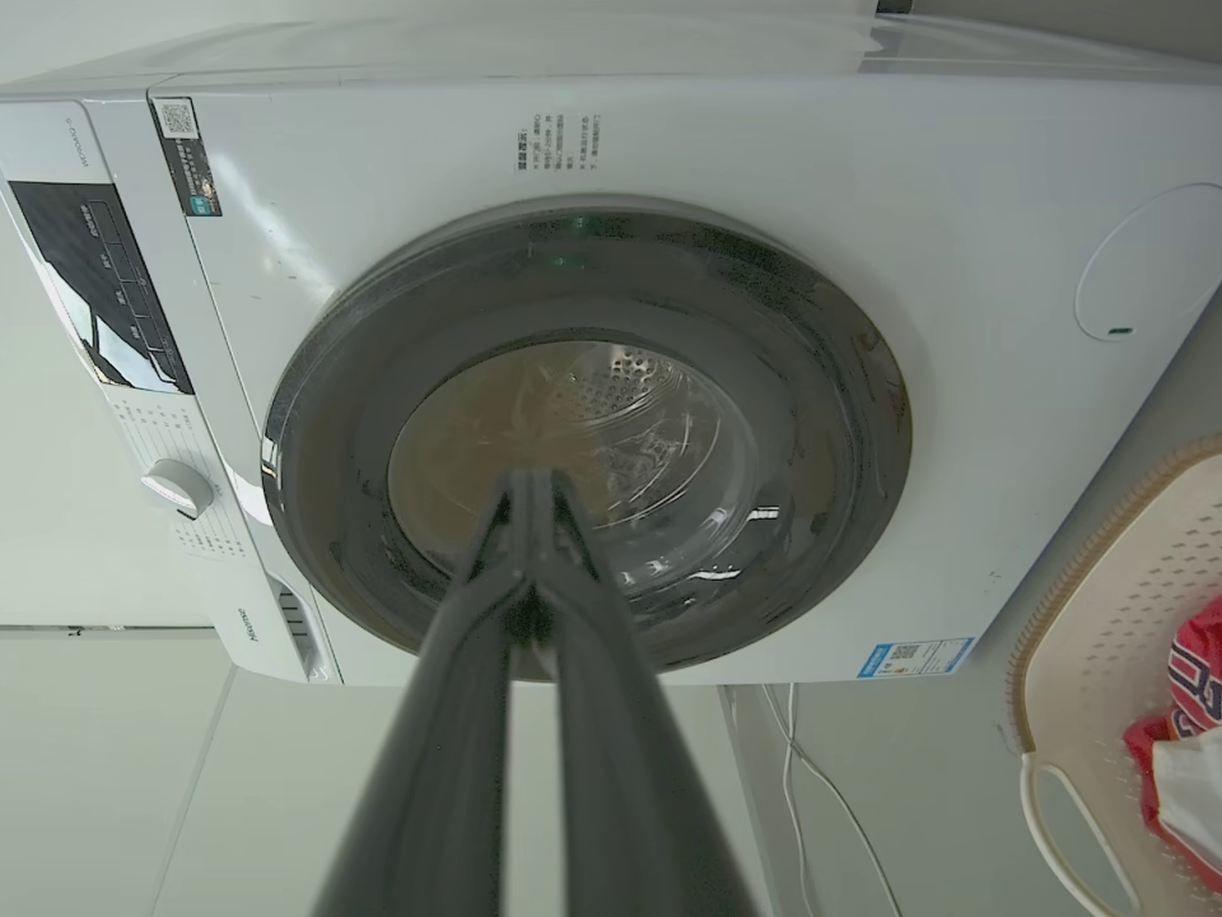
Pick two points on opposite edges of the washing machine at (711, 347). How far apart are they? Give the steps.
True span ≈ 82.3 cm
Endpoints: (74, 347), (1176, 347)
Apparent span = 1176 − 74 = 1102 px
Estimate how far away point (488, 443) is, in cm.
55.2
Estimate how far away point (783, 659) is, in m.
0.695
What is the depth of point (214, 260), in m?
0.408
